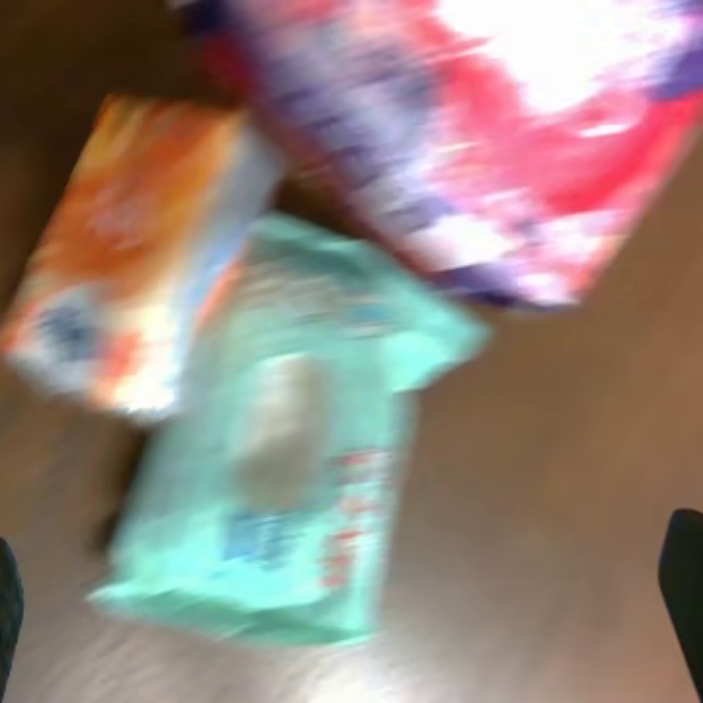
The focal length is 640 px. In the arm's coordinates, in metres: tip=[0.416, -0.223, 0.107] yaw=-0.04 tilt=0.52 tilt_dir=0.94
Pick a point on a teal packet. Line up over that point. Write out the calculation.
Teal packet: at (254, 536)
Where the gripper would land: (234, 474)
Gap right in the image ≈ 0.006 m
Gap up in the image ≈ -0.018 m
Image right, in the arm's axes = (cos(yaw), sin(yaw)) = (cos(-0.04), sin(-0.04)) = (0.999, -0.040)
Image up, in the arm's axes = (-sin(yaw), cos(yaw)) = (0.040, 0.999)
Move = gap right * image right + gap up * image up = 0.006 * (0.999, -0.040) + (-0.018) * (0.040, 0.999) = (0.005, -0.018) m
Goal = tip + move = (0.416, -0.223) + (0.005, -0.018) = (0.421, -0.241) m
Distance to move = sqrt(0.005^2 + (-0.018)^2) = 0.019 m
Lined up already (within 0.02 m)? 0.019 < 0.02, so yes
